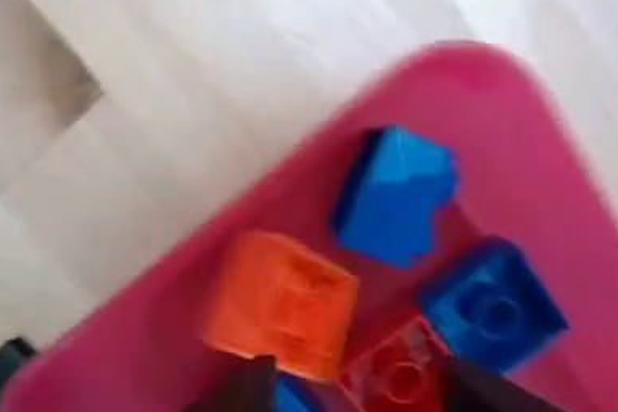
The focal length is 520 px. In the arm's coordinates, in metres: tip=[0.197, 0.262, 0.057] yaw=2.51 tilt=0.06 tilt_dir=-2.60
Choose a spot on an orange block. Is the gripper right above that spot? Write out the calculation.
Orange block: pixel (280, 306)
Spot straight below the gripper: (337, 286)
Error right in the picture: about -0.017 m
Error up in the picture: about 0.006 m, ignoring height (the point only appears below the landing spot because of the viewpoint)
Picture right, in the arm's axes = (cos(yaw), sin(yaw)) = (cos(2.51), sin(2.51)) = (-0.807, 0.590)
Picture up, in the arm's axes = (-sin(yaw), cos(yaw)) = (-0.590, -0.807)
Move = error right * picture right + error up * picture up = -0.017 * (-0.807, 0.590) + 0.006 * (-0.590, -0.807) = (0.010, -0.015) m
Target = tip + move = (0.197, 0.262) + (0.010, -0.015) = (0.207, 0.247) m
Length of the move = sqrt(0.010^2 + (-0.015)^2) = 0.018 m
Lined up (within 0.02 m)? 0.018 < 0.02, so yes
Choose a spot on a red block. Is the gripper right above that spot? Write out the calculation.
Red block: pixel (399, 387)
Spot straight below the gripper: (337, 286)
Error right in the picture: about 0.019 m
Error up in the picture: about -0.028 m
Picture right, in the arm's axes = (cos(yaw), sin(yaw)) = (cos(2.51), sin(2.51)) = (-0.807, 0.590)
Picture up, in the arm's axes = (-sin(yaw), cos(yaw)) = (-0.590, -0.807)
Move = error right * picture right + error up * picture up = 0.019 * (-0.807, 0.590) + (-0.028) * (-0.590, -0.807) = (0.001, 0.034) m
Target = tip + move = (0.197, 0.262) + (0.001, 0.034) = (0.198, 0.296) m
Length of the move = sqrt(0.001^2 + 0.034^2) = 0.034 m
Lined up (within 0.02 m)? 0.034 >= 0.02, so no
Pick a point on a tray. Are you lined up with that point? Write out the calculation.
Tray: pixel (597, 267)
Spot straight below the gripper: (337, 286)
Error right in the picture: about 0.085 m
Error up in the picture: about 0.005 m
Picture right, in the arm's axes = (cos(yaw), sin(yaw)) = (cos(2.51), sin(2.51)) = (-0.807, 0.590)
Picture up, in the arm's axes = (-sin(yaw), cos(yaw)) = (-0.590, -0.807)
Move = error right * picture right + error up * picture up = 0.085 * (-0.807, 0.590) + 0.005 * (-0.590, -0.807) = (-0.072, 0.046) m
Target = tip + move = (0.197, 0.262) + (-0.072, 0.046) = (0.125, 0.308) m
Length of the move = sqrt((-0.072)^2 + 0.046^2) = 0.085 m
Lined up (within 0.02 m)? 0.085 >= 0.02, so no
